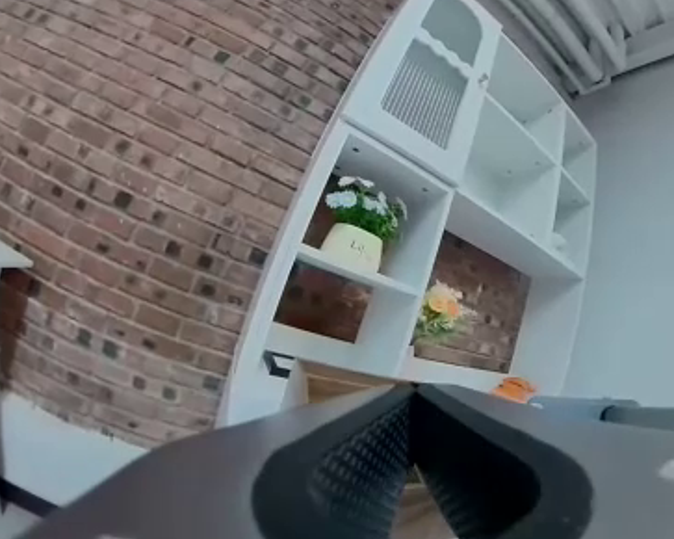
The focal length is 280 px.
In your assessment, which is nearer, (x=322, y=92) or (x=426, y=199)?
(x=426, y=199)

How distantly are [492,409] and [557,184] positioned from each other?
98.7 cm

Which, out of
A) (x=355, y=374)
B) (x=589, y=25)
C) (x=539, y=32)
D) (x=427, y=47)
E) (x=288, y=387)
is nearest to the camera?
(x=288, y=387)

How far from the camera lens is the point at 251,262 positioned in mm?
767

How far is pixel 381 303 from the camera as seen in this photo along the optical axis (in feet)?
2.252

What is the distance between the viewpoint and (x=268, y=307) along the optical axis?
474mm

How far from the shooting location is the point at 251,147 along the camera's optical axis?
29.53 inches

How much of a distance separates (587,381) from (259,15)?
193.5cm

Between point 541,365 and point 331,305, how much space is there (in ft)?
2.668

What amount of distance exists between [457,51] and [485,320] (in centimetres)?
98.0

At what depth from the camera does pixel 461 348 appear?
3.259 ft

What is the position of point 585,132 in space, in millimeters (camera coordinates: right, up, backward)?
(1017, 581, -792)

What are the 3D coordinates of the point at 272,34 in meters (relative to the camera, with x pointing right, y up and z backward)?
(-0.246, 0.722, -0.733)

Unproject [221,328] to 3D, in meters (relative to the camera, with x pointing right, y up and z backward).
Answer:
(-0.306, -0.154, -0.748)

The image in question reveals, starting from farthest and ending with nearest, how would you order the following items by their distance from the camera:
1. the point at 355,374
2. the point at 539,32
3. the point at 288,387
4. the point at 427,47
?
the point at 539,32 > the point at 427,47 > the point at 355,374 > the point at 288,387

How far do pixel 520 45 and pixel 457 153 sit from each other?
1402mm

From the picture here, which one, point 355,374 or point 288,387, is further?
point 355,374

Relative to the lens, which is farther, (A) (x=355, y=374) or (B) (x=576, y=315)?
(B) (x=576, y=315)

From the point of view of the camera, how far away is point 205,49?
0.682 metres

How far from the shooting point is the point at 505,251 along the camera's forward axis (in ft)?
2.754

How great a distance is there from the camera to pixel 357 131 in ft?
1.666

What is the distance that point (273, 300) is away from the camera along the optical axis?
47.6 centimetres

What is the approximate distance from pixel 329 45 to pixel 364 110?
1.755ft
